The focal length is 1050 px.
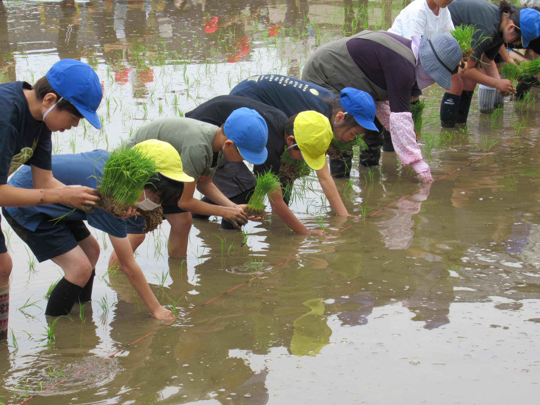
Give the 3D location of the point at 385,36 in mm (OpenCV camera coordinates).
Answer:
(881, -1270, 8016)

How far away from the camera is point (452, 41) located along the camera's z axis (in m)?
7.91

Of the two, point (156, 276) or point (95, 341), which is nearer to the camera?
point (95, 341)

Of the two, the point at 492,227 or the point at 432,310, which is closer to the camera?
the point at 432,310

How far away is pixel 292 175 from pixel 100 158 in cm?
222

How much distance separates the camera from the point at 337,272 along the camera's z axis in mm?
5734

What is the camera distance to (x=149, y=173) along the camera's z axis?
448 cm

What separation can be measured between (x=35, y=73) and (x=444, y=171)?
5.14m

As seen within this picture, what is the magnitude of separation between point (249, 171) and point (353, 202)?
48.0 inches

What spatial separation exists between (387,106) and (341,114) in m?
1.79

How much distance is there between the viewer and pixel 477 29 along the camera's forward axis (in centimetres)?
962

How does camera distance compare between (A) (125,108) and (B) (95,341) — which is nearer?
(B) (95,341)

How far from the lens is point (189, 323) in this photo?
4824mm

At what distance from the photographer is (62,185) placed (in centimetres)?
481

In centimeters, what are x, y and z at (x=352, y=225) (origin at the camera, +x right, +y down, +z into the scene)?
(56, 16, 711)

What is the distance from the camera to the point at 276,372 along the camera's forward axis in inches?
159

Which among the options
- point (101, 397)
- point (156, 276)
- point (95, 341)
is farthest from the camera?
point (156, 276)

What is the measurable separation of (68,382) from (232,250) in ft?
8.85

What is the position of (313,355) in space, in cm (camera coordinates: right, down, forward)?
(18, 62, 425)

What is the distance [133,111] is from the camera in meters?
10.3

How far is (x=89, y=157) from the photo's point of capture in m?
5.12

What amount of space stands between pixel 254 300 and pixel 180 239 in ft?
3.93

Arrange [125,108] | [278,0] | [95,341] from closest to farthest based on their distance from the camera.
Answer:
[95,341]
[125,108]
[278,0]
